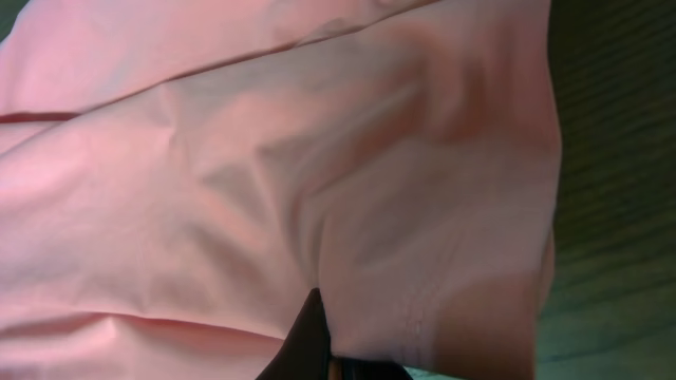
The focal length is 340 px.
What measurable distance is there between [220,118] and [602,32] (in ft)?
0.55

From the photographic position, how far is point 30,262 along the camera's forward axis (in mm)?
222

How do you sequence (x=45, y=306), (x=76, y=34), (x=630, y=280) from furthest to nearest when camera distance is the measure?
(x=45, y=306) → (x=76, y=34) → (x=630, y=280)

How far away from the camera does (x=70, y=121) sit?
202 mm

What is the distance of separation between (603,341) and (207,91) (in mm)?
206

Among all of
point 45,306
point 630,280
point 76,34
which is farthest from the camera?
point 45,306

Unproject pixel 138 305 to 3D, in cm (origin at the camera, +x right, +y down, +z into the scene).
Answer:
(-11.1, 6.7, 19.3)

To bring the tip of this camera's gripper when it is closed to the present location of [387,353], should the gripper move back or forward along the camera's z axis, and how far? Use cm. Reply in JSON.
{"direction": "back", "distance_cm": 3.4}

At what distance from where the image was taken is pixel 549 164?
134 millimetres

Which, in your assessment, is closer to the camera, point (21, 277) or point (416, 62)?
point (416, 62)

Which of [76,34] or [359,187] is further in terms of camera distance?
[76,34]

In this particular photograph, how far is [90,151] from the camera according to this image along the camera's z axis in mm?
197

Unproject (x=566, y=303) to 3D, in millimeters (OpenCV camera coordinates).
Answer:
(93, 46, 136)

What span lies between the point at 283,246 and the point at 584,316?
128 millimetres

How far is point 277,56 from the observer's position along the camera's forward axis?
0.16m

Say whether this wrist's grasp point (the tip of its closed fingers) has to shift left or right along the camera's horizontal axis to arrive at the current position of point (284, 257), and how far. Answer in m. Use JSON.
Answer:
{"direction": "left", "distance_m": 0.024}

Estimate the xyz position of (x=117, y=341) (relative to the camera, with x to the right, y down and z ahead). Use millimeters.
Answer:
(-127, 90, 199)

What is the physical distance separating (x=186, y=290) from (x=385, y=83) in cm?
14.6

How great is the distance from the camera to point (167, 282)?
0.19m

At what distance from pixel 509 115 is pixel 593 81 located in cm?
3.3

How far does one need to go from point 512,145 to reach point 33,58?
0.892 ft

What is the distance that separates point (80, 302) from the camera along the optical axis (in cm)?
20.7

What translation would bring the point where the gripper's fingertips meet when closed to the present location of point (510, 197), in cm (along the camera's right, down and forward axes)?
(6.9, -3.1, 3.9)

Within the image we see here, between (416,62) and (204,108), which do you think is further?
(204,108)

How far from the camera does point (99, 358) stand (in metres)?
0.20

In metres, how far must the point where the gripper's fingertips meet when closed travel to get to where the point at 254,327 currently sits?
0.09

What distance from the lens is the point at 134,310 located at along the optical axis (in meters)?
0.19
